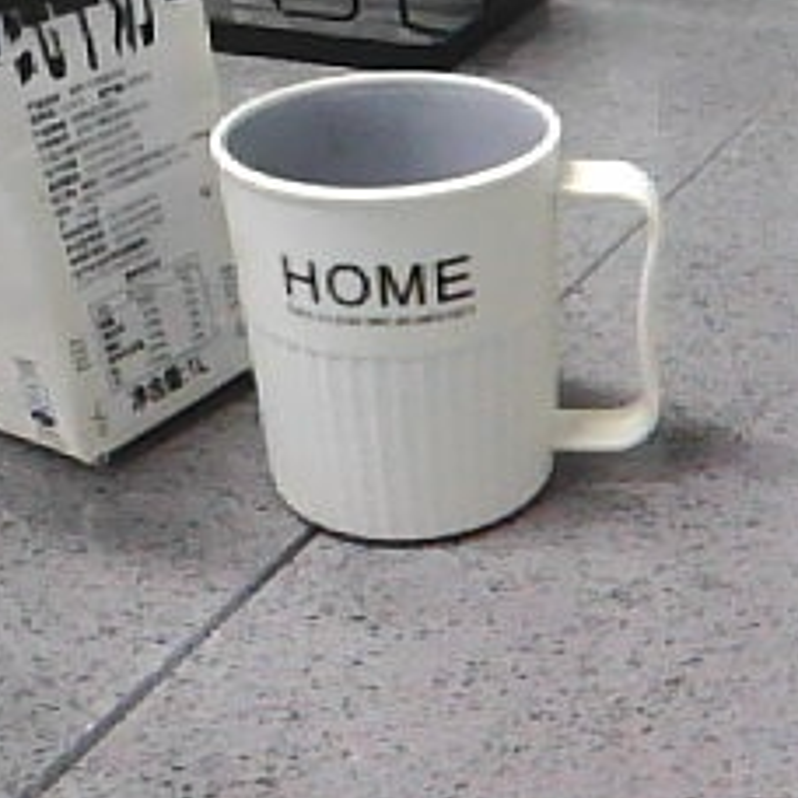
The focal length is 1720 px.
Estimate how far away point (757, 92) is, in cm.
71.2
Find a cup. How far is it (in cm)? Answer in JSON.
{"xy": [400, 309], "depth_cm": 39.8}
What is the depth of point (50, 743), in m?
0.379
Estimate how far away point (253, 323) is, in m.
0.421
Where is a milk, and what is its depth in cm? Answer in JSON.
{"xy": [50, 204], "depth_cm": 42.7}
